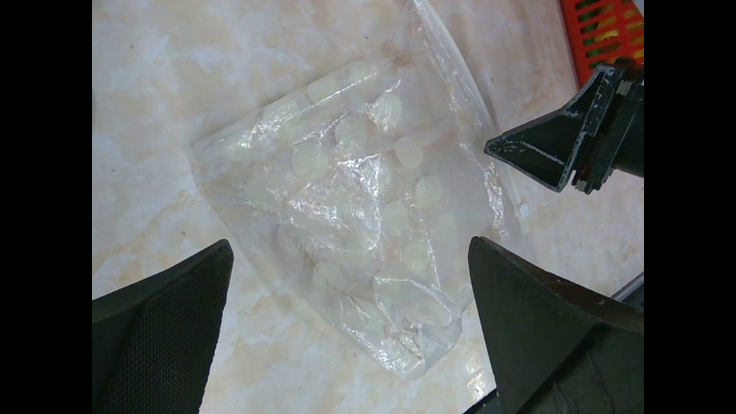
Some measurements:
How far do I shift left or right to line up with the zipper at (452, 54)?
right: 9.9 cm
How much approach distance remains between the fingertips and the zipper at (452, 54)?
27.7 cm
